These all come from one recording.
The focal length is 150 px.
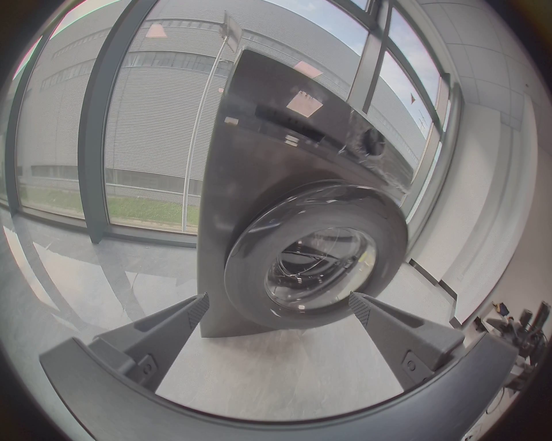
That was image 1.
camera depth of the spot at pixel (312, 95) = 18.7 cm
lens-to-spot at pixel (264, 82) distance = 15.9 cm
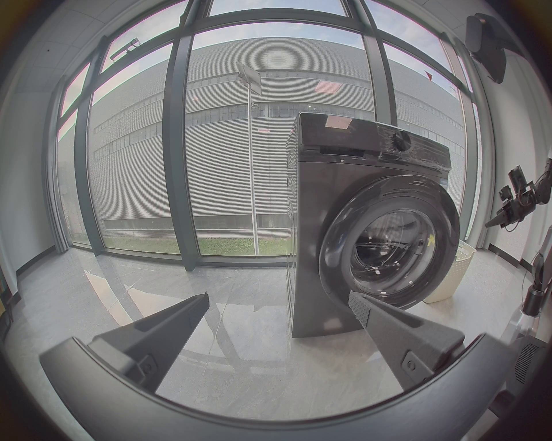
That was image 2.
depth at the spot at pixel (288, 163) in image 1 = 23.5 cm
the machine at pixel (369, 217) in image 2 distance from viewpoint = 33.7 cm
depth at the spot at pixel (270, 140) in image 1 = 20.8 cm
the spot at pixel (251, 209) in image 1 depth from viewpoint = 25.9 cm
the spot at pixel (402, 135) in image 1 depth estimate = 92.8 cm
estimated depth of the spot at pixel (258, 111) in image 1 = 18.0 cm
